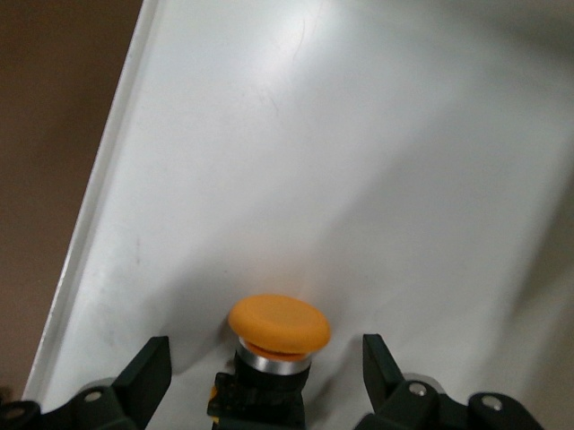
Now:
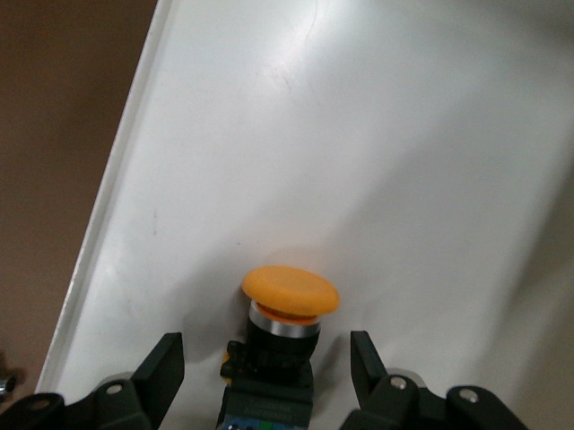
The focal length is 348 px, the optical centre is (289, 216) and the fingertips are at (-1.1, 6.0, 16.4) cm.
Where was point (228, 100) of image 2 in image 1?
[213, 121]
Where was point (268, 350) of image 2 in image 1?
[257, 388]
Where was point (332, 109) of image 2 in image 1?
[321, 131]
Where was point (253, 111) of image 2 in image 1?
[239, 132]
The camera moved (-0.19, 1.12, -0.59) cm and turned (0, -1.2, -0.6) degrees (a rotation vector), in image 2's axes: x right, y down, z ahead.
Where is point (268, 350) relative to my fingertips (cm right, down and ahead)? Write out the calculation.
Same point in image 1: (257, 388)
Lens distortion: small
Without the rotation = (257, 388) rotated by (0, 1.2, 0.6) degrees = (263, 387)
Disparity in y = 387 - 350 = 37 px
Pixels from centre = 387 - 216 = 171 px
Depth = (focal length · move down - pixels from centre · move ahead) / disparity = (348 · 1.12 - 171 · (-0.59)) / 37 = (389.76 - (-100.89)) / 37 = 490.65 / 37 = 13.3 cm
Right of the camera = (x - centre x) · depth / focal length = (268 - 289) · 13.3 / 348 = -0.8 cm
Down from the camera = (y - centre y) · depth / focal length = (350 - 216) · 13.3 / 348 = 5.1 cm
Offset = (right, down, depth) - fingertips = (-0.8, 5.1, 13.3) - (-1.1, 6.0, 16.4) = (0.3, -0.9, -3.1) cm
Would the fingertips close on that exact spot? maybe
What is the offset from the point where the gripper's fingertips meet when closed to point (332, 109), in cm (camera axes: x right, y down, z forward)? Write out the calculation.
Same point in image 1: (321, 131)
Lens distortion: small
Without the rotation = (321, 131) rotated by (0, 1.2, 0.6) degrees = (329, 131)
Disparity in y = 131 - 109 = 22 px
Pixels from centre = 131 - 216 = -85 px
Depth = (focal length · move down - pixels from centre · move ahead) / disparity = (348 · 1.12 - (-85) · (-0.59)) / 22 = (389.76 - 50.15) / 22 = 339.61 / 22 = 15.4 cm
Right of the camera = (x - centre x) · depth / focal length = (332 - 289) · 15.4 / 348 = 1.9 cm
Down from the camera = (y - centre y) · depth / focal length = (109 - 216) · 15.4 / 348 = -4.7 cm
Offset = (right, down, depth) - fingertips = (1.9, -4.7, 15.4) - (-1.1, 6.0, 16.4) = (3.0, -10.7, -1.0) cm
Would the fingertips close on that exact spot? no
